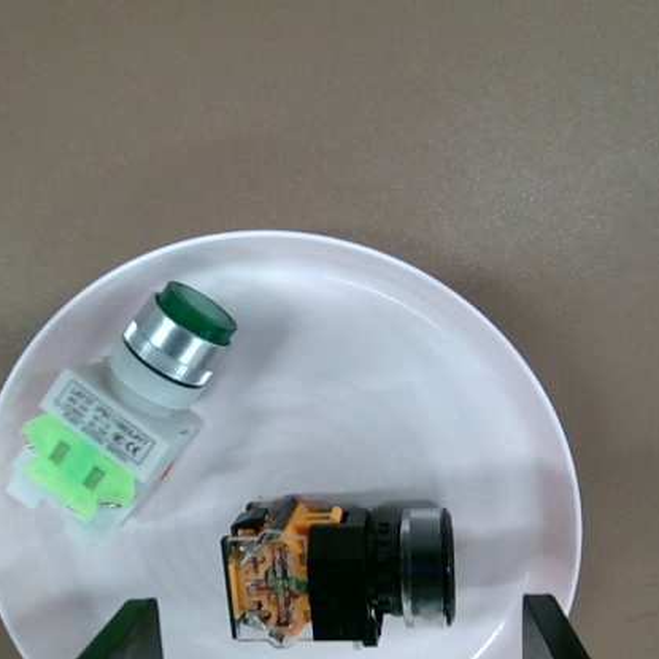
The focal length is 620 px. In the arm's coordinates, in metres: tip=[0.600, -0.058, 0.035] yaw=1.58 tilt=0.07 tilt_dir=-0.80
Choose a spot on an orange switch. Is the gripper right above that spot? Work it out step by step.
Orange switch: pixel (339, 574)
Where the gripper would land: (345, 586)
Offset right in the image: about -0.002 m
Offset up in the image: about 0.004 m
Image right, in the arm's axes = (cos(yaw), sin(yaw)) = (cos(1.58), sin(1.58)) = (-0.009, 1.000)
Image up, in the arm's axes = (-sin(yaw), cos(yaw)) = (-1.000, -0.009)
Move = offset right * image right + offset up * image up = -0.002 * (-0.009, 1.000) + 0.004 * (-1.000, -0.009) = (-0.004, -0.002) m
New position = tip + move = (0.600, -0.058) + (-0.004, -0.002) = (0.596, -0.060) m
Length of the move = sqrt((-0.004)^2 + (-0.002)^2) = 0.004 m
Lined up (within 0.02 m)? 0.004 < 0.02, so yes
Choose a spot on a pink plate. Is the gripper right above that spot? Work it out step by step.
Pink plate: pixel (394, 318)
Where the gripper would land: (345, 586)
Offset right in the image: about 0.014 m
Offset up in the image: about 0.075 m
Image right, in the arm's axes = (cos(yaw), sin(yaw)) = (cos(1.58), sin(1.58)) = (-0.009, 1.000)
Image up, in the arm's axes = (-sin(yaw), cos(yaw)) = (-1.000, -0.009)
Move = offset right * image right + offset up * image up = 0.014 * (-0.009, 1.000) + 0.075 * (-1.000, -0.009) = (-0.075, 0.013) m
New position = tip + move = (0.600, -0.058) + (-0.075, 0.013) = (0.525, -0.045) m
Length of the move = sqrt((-0.075)^2 + 0.013^2) = 0.076 m
Lined up (within 0.02 m)? 0.076 >= 0.02, so no
